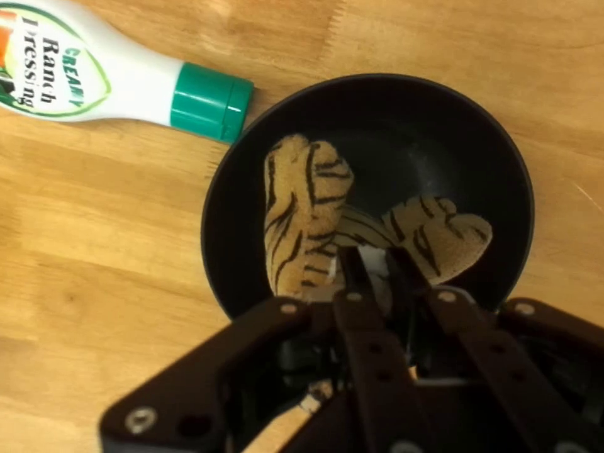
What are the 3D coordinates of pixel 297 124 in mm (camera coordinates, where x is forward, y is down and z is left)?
(243, -53, 3)

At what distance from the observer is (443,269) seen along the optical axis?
0.646 feet

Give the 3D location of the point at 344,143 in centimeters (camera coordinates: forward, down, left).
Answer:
(27.5, -4.9, -2.5)

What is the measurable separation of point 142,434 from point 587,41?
0.297m

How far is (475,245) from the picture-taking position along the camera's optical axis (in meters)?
0.197

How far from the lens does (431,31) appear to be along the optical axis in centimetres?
25.8

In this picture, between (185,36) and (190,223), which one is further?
(190,223)

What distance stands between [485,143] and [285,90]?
0.369ft

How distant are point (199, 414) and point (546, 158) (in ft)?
0.906

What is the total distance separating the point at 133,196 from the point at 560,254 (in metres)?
0.285

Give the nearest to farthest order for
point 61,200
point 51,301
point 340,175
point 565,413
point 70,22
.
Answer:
point 565,413, point 340,175, point 70,22, point 61,200, point 51,301

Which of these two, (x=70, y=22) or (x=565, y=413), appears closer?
(x=565, y=413)

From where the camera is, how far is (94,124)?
270 mm

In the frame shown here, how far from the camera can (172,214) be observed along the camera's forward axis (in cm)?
29.5

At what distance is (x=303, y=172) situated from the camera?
18.0 centimetres

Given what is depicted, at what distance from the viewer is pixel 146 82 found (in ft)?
0.750

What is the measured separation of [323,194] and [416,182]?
0.122 metres

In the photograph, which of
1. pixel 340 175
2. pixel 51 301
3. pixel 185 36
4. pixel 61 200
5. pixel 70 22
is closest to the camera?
pixel 340 175

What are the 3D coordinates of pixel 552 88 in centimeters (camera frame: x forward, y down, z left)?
(27.3, -8.0, -14.4)

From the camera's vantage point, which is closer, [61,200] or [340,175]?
[340,175]

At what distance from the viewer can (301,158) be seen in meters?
0.181

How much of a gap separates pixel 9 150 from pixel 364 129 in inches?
8.39

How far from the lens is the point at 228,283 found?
0.254 m
